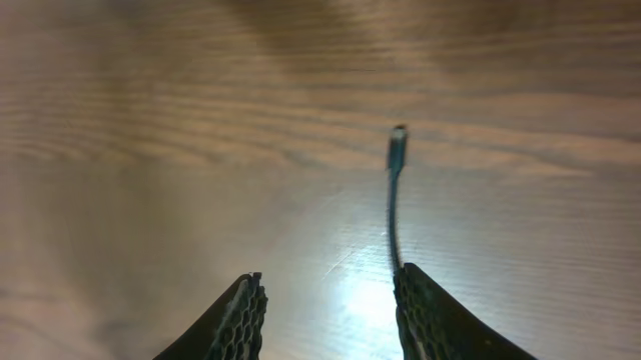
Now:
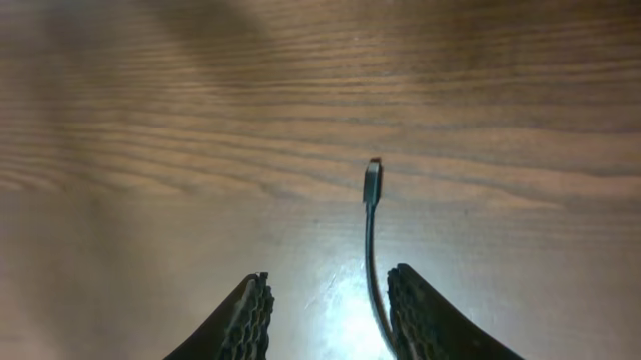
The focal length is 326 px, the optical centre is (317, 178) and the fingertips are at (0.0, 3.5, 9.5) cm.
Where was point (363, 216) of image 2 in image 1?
[386, 184]
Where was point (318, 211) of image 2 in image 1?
[342, 179]
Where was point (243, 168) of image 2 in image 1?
[267, 137]
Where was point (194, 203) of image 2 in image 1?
[221, 173]
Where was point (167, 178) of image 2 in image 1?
[192, 147]
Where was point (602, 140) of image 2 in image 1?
out of view
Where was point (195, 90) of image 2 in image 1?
[229, 58]
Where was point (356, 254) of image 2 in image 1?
[378, 222]
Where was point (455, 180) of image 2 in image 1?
[480, 146]
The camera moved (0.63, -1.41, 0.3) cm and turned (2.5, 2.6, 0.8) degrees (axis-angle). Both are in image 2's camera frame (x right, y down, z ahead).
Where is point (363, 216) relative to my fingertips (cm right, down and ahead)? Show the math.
Match in image 1: (386, 184)
Lens distortion: small
Without the rotation = (386, 184) rotated by (-2.5, -2.6, -0.8) degrees = (371, 197)
Disparity in y = 197 - 216 = -19 px
Pixels from centre = 197 - 178 = 19 px
Depth = (focal length × move down - pixels from centre × move ahead) / disparity = (326 × (-1.41) - 19 × 0.3) / (-19) = (-459.66 - 5.7) / (-19) = -465.36 / (-19) = 24.5 cm
Right of the camera = (x - centre x) × depth / focal length = (363 - 317) × 24.5 / 326 = 3.5 cm
Down from the camera = (y - centre y) × depth / focal length = (216 - 178) × 24.5 / 326 = 2.9 cm
Offset = (right, down, depth) - fingertips = (3.5, 2.9, 24.5) - (0.0, 3.5, 9.5) = (3.5, -0.6, 15.0) cm
Between the fingers? no
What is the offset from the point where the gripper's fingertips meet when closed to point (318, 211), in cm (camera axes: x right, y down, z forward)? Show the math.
Match in image 1: (342, 179)
Lens distortion: small
Without the rotation = (342, 179) rotated by (-2.5, -2.6, -0.8) degrees = (327, 193)
Disparity in y = 193 - 211 = -18 px
Pixels from centre = 193 - 178 = 15 px
Depth = (focal length × move down - pixels from centre × move ahead) / disparity = (326 × (-1.41) - 15 × 0.3) / (-18) = (-459.66 - 4.5) / (-18) = -464.16 / (-18) = 25.8 cm
Right of the camera = (x - centre x) × depth / focal length = (318 - 317) × 25.8 / 326 = 0.1 cm
Down from the camera = (y - centre y) × depth / focal length = (211 - 178) × 25.8 / 326 = 2.6 cm
Offset = (right, down, depth) - fingertips = (0.1, 2.6, 25.8) - (0.0, 3.5, 9.5) = (0.1, -0.9, 16.3) cm
Between the fingers? no
